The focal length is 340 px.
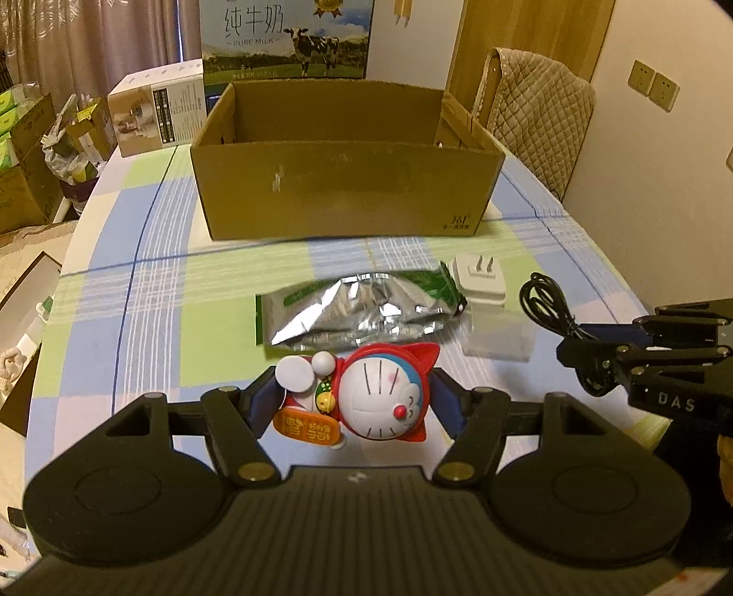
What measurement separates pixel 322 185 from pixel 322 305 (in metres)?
0.130

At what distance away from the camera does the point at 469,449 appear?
0.068 metres

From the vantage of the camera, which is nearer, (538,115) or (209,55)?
(209,55)

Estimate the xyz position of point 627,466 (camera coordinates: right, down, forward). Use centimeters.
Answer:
(5.7, 3.7, 4.8)

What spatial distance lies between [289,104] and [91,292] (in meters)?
0.380

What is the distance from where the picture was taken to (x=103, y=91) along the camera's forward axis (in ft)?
3.508

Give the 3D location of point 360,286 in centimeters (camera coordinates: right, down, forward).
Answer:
(0.2, -0.4, 30.5)

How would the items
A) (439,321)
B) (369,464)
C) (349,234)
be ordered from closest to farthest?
(369,464) → (439,321) → (349,234)

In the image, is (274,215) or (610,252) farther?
(610,252)

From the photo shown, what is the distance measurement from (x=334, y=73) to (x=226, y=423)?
0.576m

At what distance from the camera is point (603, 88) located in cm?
70.5

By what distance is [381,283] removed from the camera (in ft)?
1.007

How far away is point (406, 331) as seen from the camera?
30.3 centimetres

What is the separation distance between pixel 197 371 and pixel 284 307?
0.102m

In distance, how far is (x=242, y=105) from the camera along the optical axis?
44.0cm

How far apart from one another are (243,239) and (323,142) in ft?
0.514

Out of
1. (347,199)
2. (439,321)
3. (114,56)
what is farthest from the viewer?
(114,56)

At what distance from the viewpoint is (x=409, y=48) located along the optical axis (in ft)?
2.936

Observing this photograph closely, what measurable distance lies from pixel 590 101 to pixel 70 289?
1.291 meters

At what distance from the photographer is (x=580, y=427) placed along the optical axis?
7.2 cm

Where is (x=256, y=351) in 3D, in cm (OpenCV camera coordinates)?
(-9.4, 5.6, 30.4)

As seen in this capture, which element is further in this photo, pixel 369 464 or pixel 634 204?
pixel 634 204

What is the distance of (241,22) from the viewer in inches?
15.02
